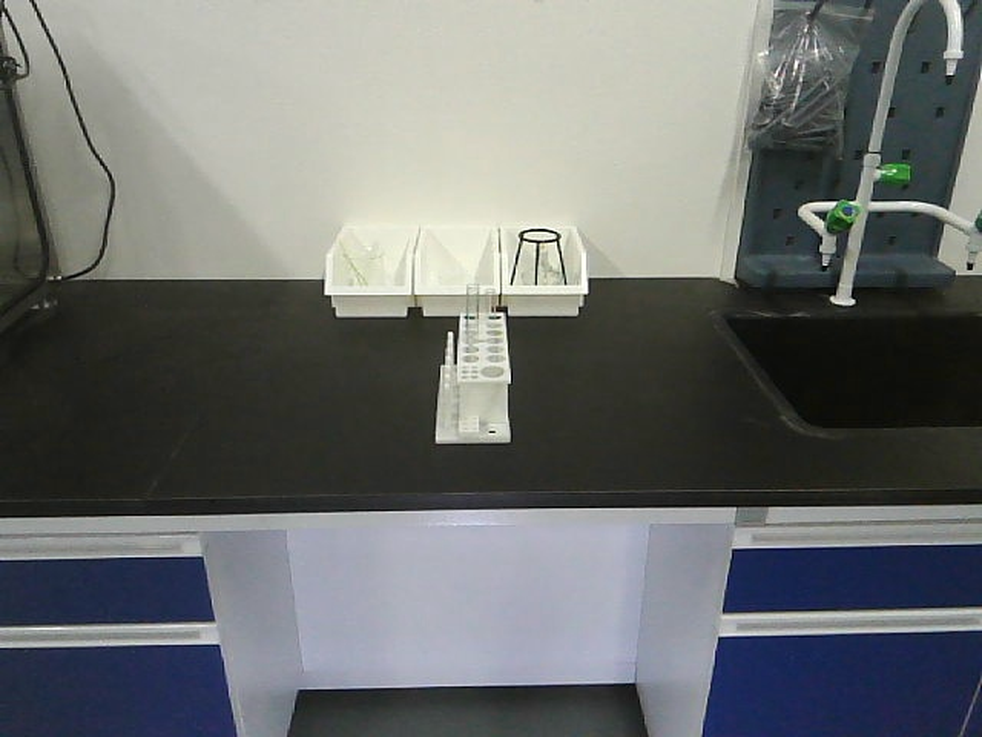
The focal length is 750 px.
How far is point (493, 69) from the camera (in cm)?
140.7
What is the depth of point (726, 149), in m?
1.470
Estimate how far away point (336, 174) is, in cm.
148.1
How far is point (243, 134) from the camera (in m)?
1.458
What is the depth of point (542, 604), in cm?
145.2
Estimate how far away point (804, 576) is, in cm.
99.2
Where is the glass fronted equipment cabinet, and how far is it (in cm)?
(25, 263), 150.0 cm
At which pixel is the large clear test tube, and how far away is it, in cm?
(471, 300), 135.0 cm
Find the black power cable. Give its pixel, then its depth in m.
(51, 40), 1.359 m
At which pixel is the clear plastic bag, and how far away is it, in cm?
(806, 59), 135.9 cm
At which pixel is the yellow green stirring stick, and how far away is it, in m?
(353, 266), 1.435 m
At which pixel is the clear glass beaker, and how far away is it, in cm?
(367, 258), 149.7 cm
